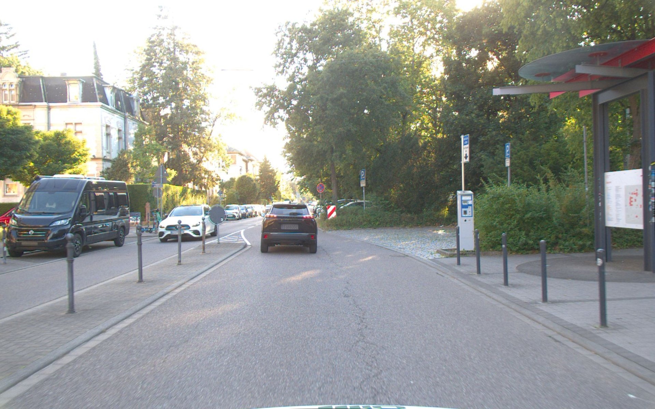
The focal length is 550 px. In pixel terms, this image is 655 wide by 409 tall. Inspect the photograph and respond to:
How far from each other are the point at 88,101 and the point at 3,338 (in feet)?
163

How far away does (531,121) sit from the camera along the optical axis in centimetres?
2726

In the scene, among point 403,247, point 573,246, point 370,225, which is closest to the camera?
point 573,246

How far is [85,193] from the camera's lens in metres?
18.2

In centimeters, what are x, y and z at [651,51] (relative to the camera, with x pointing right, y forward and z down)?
(606, 1047, -272)

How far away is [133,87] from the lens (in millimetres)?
70087

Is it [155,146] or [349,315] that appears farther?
[155,146]

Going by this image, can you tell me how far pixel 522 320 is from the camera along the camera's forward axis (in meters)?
7.37

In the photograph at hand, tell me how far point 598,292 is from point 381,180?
927 inches

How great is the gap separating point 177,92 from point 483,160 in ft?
151

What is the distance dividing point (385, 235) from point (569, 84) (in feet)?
46.2

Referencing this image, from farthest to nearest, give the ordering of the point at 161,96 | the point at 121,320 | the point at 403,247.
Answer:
1. the point at 161,96
2. the point at 403,247
3. the point at 121,320

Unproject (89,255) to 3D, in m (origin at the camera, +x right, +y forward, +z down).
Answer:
(-7.87, 17.82, 1.69)

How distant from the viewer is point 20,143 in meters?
25.2

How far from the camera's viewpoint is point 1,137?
80.1 ft

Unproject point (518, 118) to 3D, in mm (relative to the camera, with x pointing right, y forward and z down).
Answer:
(9894, 29328, -4199)

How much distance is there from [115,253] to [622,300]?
15.6m

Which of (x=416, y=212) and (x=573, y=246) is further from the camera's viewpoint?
(x=416, y=212)

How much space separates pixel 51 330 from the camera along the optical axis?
21.2 feet

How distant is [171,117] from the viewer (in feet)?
199

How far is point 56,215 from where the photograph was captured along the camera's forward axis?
1677 cm

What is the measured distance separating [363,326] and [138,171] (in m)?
51.8

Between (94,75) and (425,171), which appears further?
(94,75)
